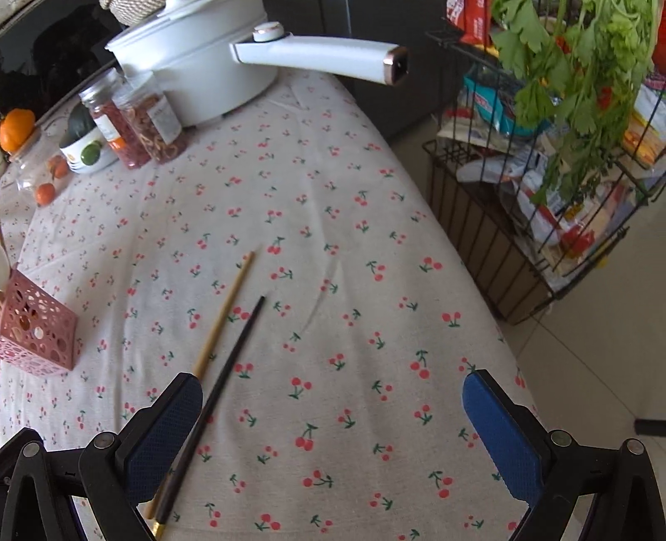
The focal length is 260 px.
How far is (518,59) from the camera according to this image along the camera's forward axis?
12.0 cm

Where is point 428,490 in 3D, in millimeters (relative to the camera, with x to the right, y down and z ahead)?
(57, 127, 147)

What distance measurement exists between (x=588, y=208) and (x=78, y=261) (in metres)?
0.587

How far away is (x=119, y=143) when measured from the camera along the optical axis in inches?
12.19

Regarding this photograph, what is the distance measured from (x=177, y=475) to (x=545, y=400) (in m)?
0.573

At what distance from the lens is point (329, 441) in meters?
0.175

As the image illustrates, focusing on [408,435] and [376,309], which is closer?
[408,435]

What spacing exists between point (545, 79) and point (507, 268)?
1.010 feet

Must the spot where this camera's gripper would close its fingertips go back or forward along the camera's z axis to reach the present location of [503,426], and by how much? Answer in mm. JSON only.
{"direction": "back", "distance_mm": 53}

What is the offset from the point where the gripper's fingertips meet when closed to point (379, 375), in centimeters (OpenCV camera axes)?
(2.8, 2.6, 6.4)

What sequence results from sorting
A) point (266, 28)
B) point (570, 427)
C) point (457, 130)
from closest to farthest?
point (266, 28), point (457, 130), point (570, 427)

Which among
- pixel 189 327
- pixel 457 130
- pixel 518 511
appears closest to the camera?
pixel 518 511

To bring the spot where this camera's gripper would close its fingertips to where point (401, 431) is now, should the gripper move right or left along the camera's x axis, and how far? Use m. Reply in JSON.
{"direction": "right", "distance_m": 0.040}

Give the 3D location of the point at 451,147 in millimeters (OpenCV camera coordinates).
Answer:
(175, -198, 406)

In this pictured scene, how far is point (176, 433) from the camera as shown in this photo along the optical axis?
82 millimetres

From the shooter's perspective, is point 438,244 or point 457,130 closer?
point 438,244

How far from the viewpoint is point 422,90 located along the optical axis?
0.680 m

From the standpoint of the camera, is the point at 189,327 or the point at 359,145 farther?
the point at 359,145

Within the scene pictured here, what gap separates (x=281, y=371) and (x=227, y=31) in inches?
14.97

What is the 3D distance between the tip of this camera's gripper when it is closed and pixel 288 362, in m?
0.087

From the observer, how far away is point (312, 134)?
0.329 metres

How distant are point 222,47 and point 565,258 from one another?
1.590 ft

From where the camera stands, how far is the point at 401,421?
0.175 meters

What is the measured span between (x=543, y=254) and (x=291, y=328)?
313 mm

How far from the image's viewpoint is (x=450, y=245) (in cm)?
24.0

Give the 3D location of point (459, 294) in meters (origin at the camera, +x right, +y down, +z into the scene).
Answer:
(0.092, 0.011, 0.213)

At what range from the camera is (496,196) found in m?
0.364
